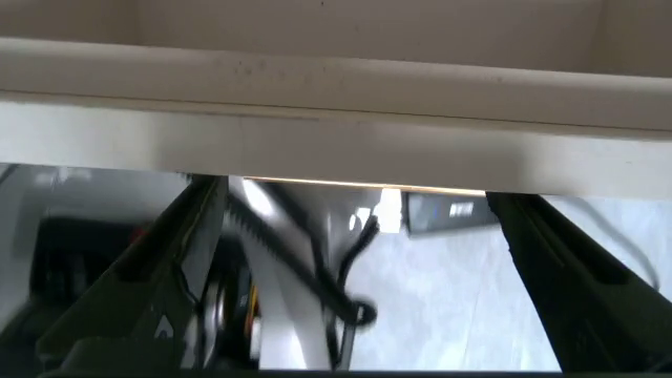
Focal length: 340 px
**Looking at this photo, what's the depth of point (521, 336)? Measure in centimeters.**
80.3

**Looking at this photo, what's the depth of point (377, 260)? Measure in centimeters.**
73.5

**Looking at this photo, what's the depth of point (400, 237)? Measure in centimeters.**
71.4

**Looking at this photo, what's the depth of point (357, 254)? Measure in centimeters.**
71.9

